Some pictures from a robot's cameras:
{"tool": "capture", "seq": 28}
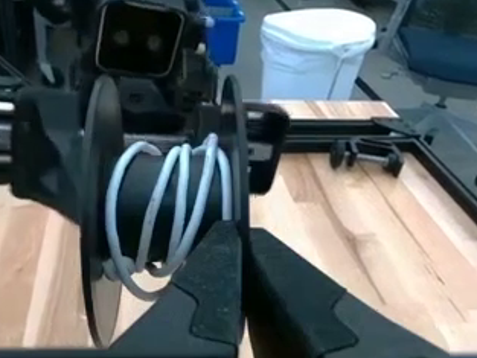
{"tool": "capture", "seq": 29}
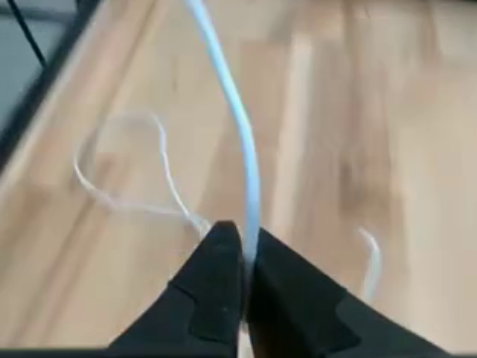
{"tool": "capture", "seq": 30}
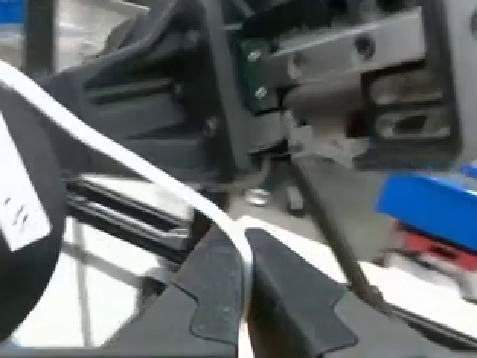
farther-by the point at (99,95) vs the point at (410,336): 0.07 m
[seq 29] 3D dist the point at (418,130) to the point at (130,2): 0.28 m
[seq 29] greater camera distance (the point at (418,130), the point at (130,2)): the point at (130,2)
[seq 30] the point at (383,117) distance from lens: 0.12 m
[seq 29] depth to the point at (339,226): 0.33 m
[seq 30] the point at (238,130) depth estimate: 0.13 m
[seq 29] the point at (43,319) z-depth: 0.27 m
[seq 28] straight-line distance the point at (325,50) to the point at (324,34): 0.08 m
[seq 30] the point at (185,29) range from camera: 0.13 m
